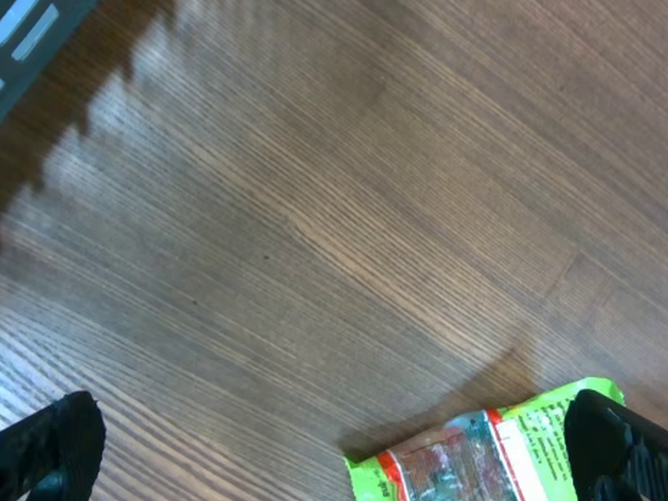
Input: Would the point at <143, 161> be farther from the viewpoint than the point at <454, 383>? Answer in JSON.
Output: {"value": false}
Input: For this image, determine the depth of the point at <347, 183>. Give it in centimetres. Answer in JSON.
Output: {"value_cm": 26.8}
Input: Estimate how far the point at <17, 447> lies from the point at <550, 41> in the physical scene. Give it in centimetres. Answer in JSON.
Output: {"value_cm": 32.6}
